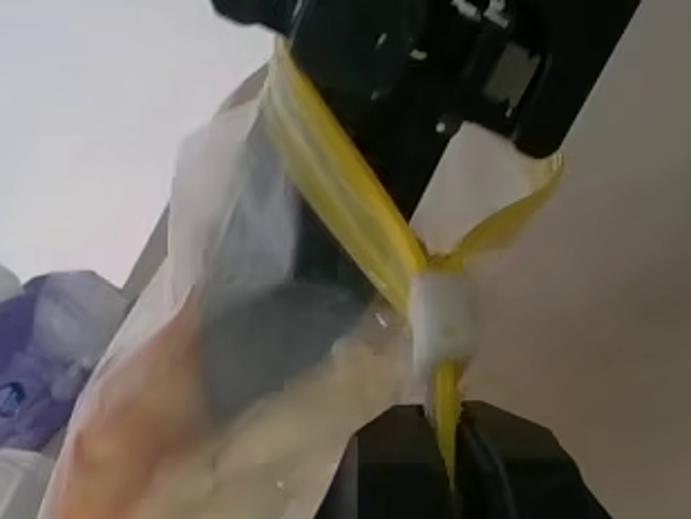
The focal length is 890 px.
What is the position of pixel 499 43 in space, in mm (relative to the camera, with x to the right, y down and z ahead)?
(22, -31, 132)

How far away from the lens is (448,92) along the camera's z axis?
136mm

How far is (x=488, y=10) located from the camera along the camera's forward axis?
0.13 meters

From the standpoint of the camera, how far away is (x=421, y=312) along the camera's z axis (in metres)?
0.10

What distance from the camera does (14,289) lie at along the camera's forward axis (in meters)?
0.61

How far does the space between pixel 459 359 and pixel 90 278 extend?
0.57m

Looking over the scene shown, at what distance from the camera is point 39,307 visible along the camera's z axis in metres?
0.60

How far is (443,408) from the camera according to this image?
9.1 centimetres

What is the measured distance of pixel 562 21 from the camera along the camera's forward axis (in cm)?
13.0

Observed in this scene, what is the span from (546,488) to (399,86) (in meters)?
0.08

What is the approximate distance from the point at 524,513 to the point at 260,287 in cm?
8.6

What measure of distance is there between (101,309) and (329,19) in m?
0.53

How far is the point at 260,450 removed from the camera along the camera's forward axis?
6.05 inches

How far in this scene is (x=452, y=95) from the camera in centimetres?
13.7

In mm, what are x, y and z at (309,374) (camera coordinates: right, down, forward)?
(-6, 19, 147)

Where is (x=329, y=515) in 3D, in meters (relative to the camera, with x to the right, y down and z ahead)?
(-0.001, 0.022, 0.073)
